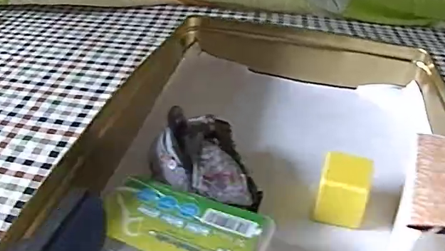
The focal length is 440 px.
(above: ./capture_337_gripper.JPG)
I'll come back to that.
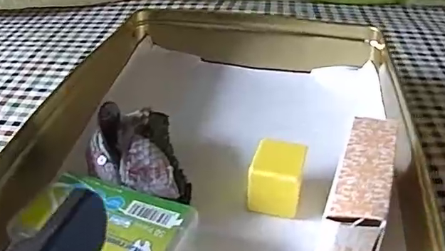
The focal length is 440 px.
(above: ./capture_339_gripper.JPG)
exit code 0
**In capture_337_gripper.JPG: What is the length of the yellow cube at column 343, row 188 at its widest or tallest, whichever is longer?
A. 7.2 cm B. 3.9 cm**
B

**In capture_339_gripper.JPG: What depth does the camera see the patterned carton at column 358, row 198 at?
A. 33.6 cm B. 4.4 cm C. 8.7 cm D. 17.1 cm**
D

